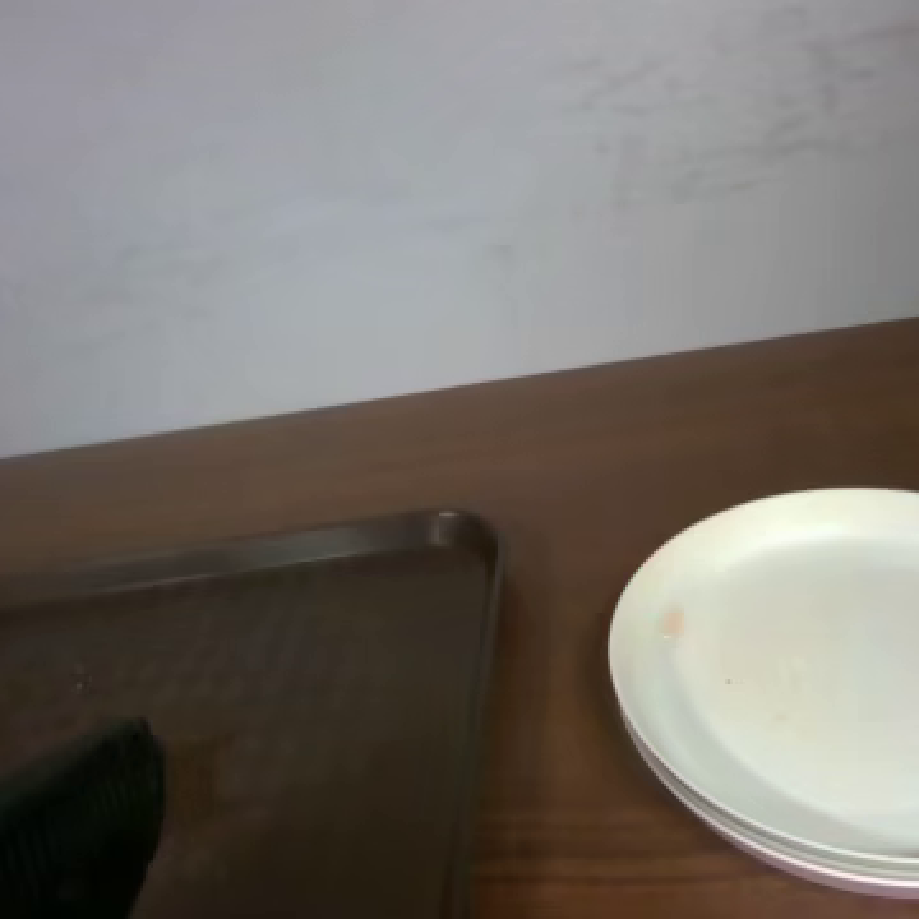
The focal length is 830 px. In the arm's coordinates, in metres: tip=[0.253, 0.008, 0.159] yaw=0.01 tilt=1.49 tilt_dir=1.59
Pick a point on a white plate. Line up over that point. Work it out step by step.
White plate: at (853, 621)
Spot straight below the gripper: below the picture
Gap right in the picture ≈ 0.089 m
Gap up in the picture ≈ 0.191 m
Picture right, in the arm's axes = (cos(yaw), sin(yaw)) = (cos(0.01), sin(0.01)) = (1.000, 0.010)
Picture up, in the arm's axes = (-sin(yaw), cos(yaw)) = (-0.010, 1.000)
Move = gap right × picture right + gap up × picture up = 0.089 × (1.000, 0.010) + 0.191 × (-0.010, 1.000) = (0.087, 0.192) m
New position = tip + move = (0.253, 0.008) + (0.087, 0.192) = (0.340, 0.200) m
Distance to move = √(0.087² + 0.192²) = 0.211 m
Lined up before moving (within 0.02 m)? 0.211 ≥ 0.02, so no
